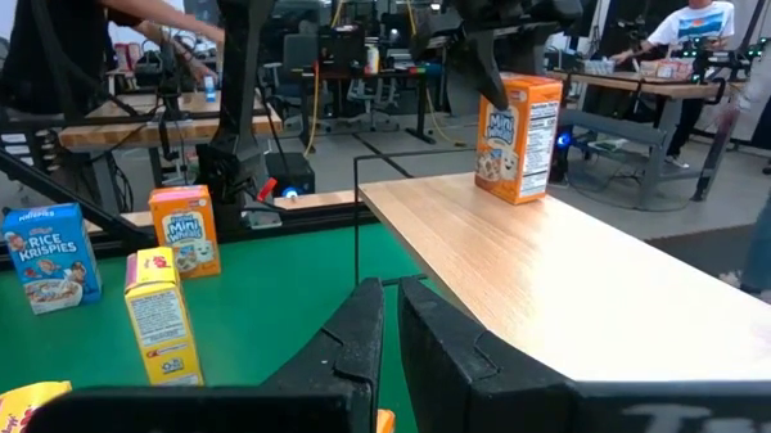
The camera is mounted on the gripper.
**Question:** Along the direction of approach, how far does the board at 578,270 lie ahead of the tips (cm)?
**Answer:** 19 centimetres

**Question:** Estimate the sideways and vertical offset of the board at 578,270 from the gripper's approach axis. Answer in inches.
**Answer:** right 6 inches, then down 3 inches

